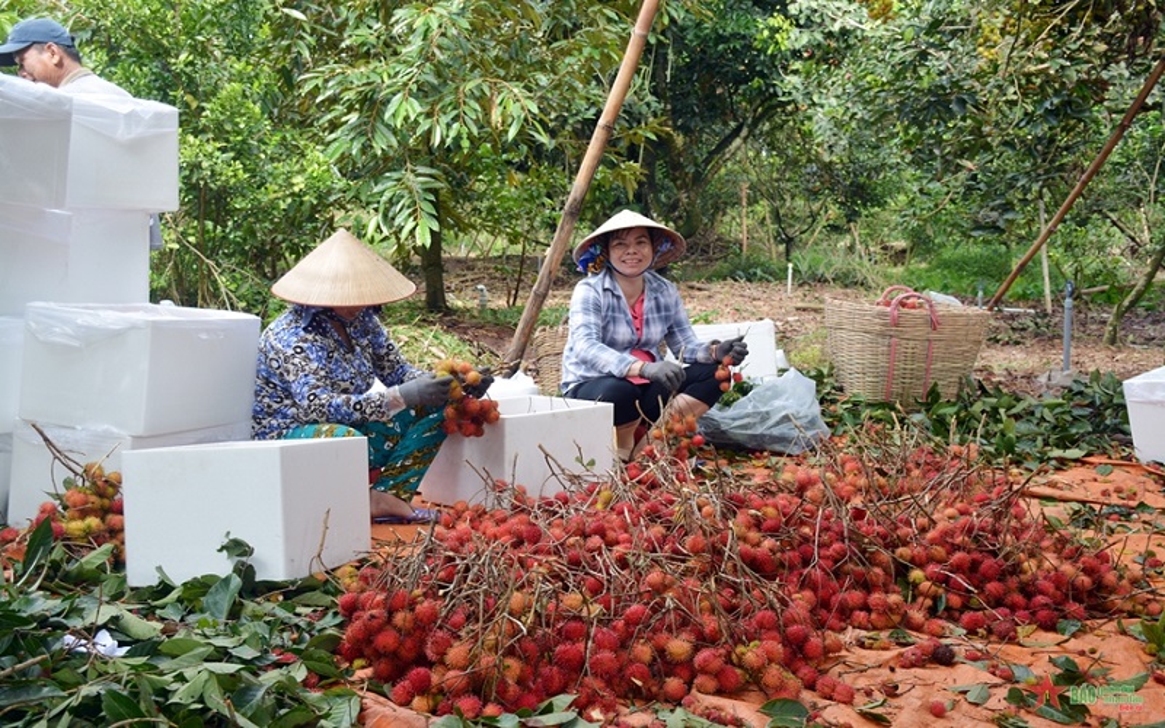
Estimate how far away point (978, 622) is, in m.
2.387
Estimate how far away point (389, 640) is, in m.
1.968
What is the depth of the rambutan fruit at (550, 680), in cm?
195.0
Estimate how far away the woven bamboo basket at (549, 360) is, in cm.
489.5
